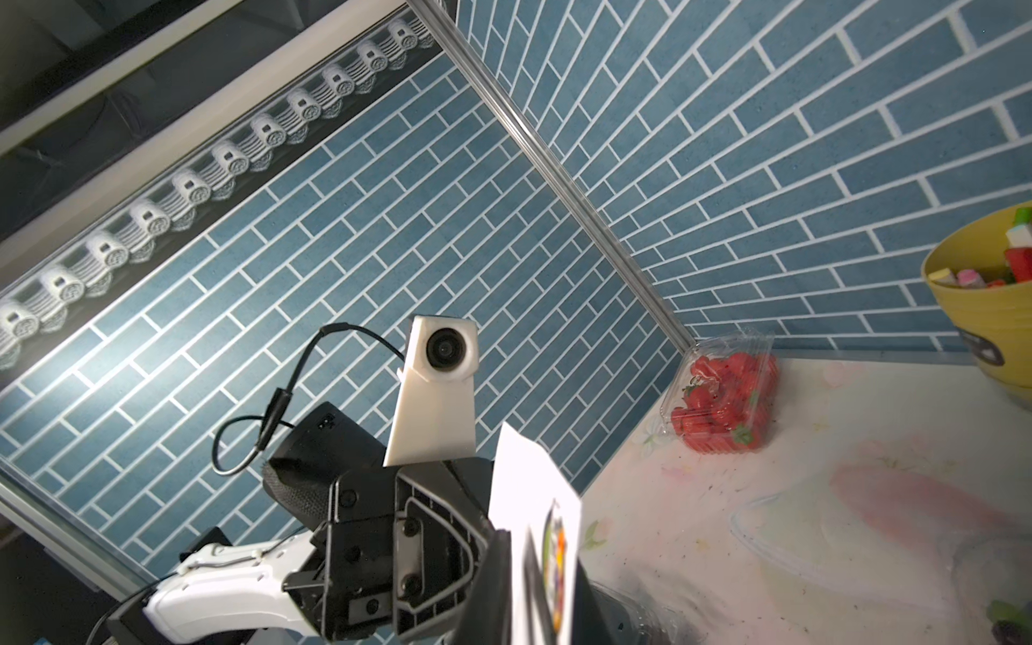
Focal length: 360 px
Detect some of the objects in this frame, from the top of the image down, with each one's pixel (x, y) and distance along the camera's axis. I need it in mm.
red strawberry: [741, 364], 584 mm
red strawberry: [703, 368], 637 mm
red strawberry: [748, 383], 554 mm
red strawberry: [734, 389], 559 mm
red strawberry: [700, 398], 593 mm
clear plastic strawberry container: [719, 400], 563 mm
red strawberry: [728, 413], 534 mm
red strawberry: [697, 425], 554 mm
red strawberry: [742, 434], 513 mm

